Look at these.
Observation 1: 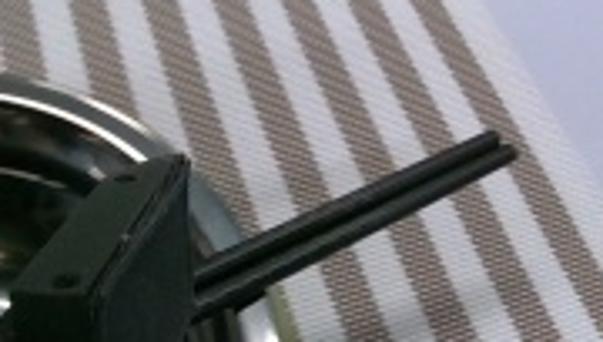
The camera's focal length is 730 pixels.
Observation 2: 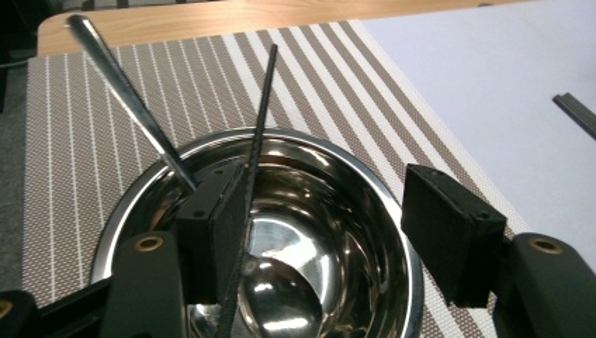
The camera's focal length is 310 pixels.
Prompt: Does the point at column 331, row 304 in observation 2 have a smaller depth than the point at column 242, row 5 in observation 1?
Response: Yes.

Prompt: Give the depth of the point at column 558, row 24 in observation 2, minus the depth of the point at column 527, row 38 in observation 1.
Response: 5in.

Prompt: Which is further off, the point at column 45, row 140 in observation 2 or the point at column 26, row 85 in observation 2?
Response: The point at column 26, row 85 in observation 2.

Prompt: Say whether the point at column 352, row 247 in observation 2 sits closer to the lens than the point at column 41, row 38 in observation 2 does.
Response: Yes.

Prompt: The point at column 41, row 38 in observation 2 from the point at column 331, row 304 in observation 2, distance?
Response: About 13in.

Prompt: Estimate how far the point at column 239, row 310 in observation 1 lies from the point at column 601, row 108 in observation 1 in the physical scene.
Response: About 6in.

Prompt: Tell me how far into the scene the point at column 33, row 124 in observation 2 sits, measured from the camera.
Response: About 8in.

